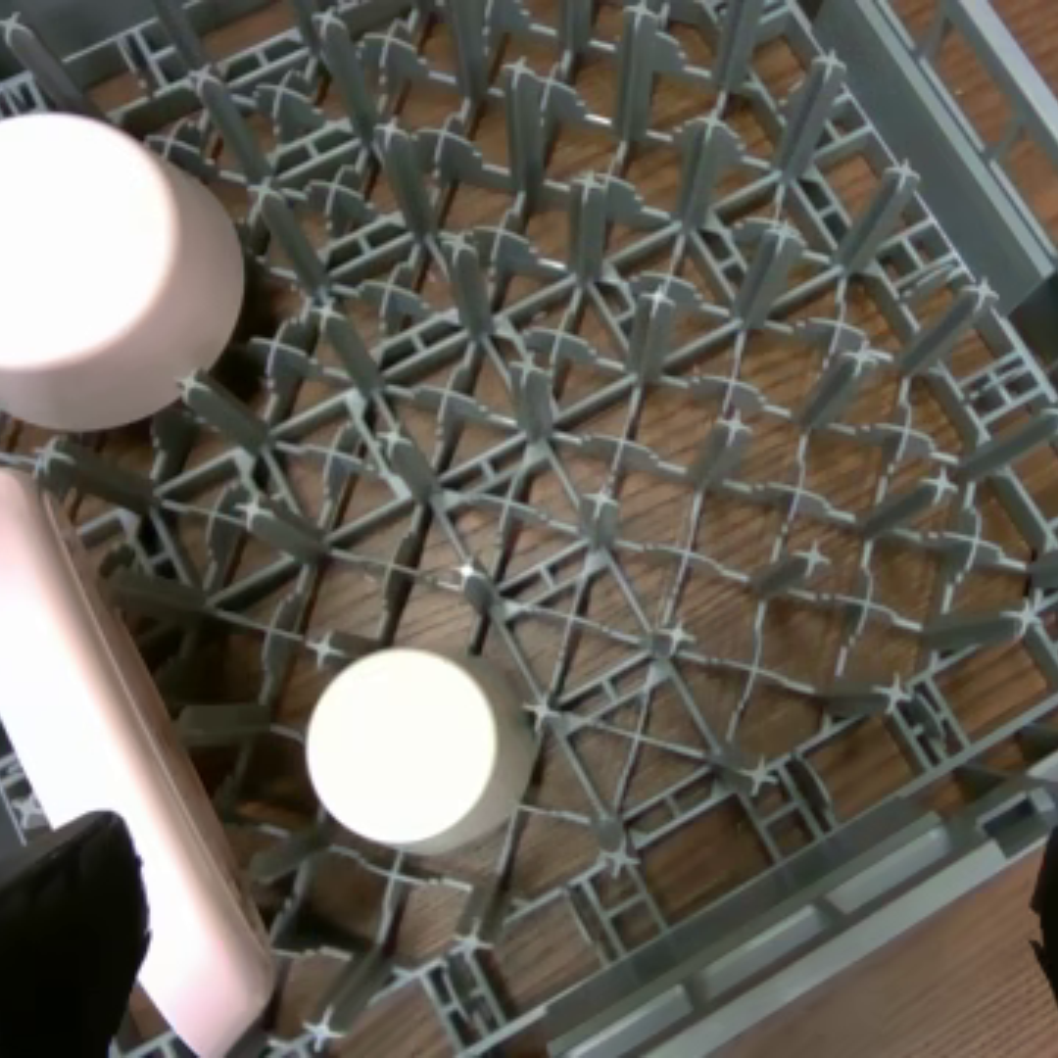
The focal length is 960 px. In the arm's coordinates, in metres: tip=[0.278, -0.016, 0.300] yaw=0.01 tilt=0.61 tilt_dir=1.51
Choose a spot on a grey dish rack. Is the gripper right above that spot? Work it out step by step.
Grey dish rack: at (930, 451)
Where the gripper would land: (559, 740)
Gap right in the image ≈ 0.155 m
Gap up in the image ≈ 0.120 m
Image right, in the arm's axes = (cos(yaw), sin(yaw)) = (cos(0.01), sin(0.01)) = (1.000, 0.010)
Image up, in the arm's axes = (-sin(yaw), cos(yaw)) = (-0.010, 1.000)
Move = gap right × image right + gap up × image up = 0.155 × (1.000, 0.010) + 0.120 × (-0.010, 1.000) = (0.154, 0.122) m
Goal = tip + move = (0.278, -0.016) + (0.154, 0.122) = (0.432, 0.106) m
Distance to move = √(0.154² + 0.122²) = 0.196 m
Lined up (within 0.02 m)? 0.196 ≥ 0.02, so no
